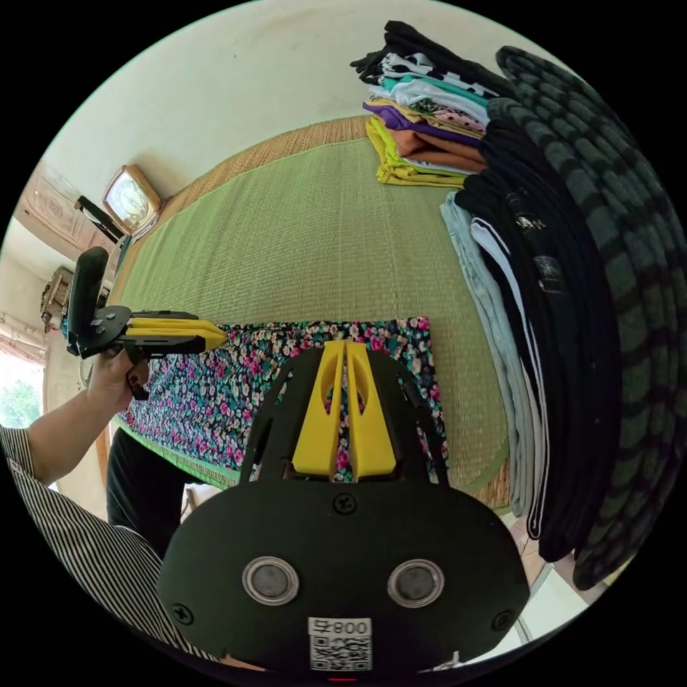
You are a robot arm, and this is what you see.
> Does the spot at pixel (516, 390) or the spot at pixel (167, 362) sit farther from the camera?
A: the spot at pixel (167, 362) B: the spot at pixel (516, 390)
A
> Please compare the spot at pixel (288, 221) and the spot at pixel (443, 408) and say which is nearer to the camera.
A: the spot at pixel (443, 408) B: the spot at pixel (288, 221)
A
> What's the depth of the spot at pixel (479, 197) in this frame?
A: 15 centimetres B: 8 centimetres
A
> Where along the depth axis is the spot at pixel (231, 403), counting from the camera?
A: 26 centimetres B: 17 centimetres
A
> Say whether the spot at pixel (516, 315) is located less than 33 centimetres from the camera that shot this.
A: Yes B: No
A
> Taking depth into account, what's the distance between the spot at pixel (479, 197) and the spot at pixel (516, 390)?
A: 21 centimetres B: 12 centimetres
A
